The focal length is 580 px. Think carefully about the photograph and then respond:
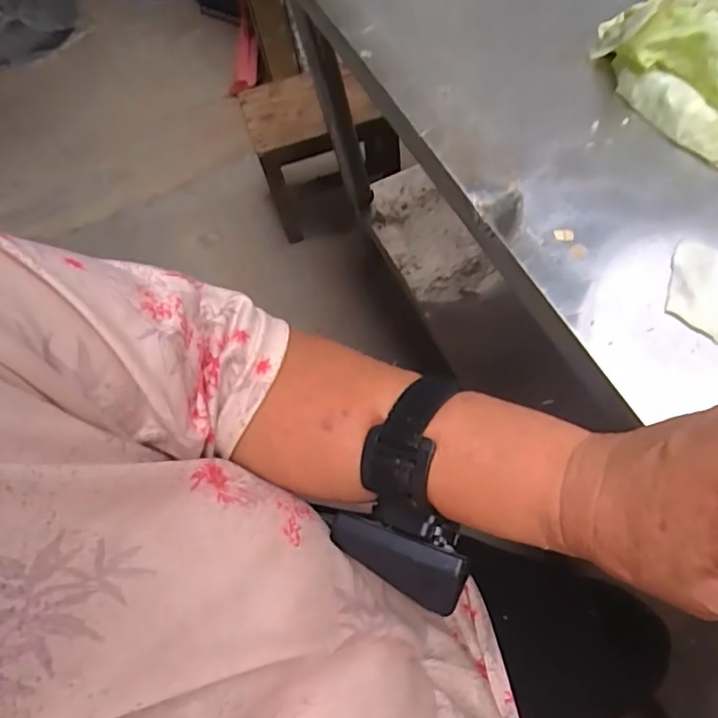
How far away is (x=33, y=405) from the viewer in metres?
0.220

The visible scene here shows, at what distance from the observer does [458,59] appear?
40.3cm

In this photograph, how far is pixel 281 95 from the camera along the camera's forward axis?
1231 millimetres

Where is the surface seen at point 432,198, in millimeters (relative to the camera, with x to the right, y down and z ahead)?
(154, -327, 1189)

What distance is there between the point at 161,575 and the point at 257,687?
57mm

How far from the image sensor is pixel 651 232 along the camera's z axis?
311 millimetres

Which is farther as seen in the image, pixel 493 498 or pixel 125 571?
pixel 493 498

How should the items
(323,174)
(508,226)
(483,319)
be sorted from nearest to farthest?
(508,226) → (483,319) → (323,174)

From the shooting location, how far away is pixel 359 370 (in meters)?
0.294

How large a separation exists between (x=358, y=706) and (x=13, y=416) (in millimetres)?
189

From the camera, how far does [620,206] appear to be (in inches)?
12.80

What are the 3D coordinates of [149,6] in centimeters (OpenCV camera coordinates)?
(-67.2, -114.5, 200.6)

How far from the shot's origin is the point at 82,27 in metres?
1.916

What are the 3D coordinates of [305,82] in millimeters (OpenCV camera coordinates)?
(-102, -552, 1199)

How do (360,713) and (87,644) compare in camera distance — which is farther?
(360,713)

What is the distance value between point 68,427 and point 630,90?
367 mm

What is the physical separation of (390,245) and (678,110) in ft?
2.642

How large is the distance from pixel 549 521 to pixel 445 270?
2.844 ft

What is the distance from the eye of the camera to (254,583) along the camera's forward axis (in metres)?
0.243

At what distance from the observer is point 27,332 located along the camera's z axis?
0.229m

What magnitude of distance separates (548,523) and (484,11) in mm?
391

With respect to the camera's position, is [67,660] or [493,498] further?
[493,498]

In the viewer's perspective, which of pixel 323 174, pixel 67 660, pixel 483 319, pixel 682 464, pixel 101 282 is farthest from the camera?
pixel 323 174
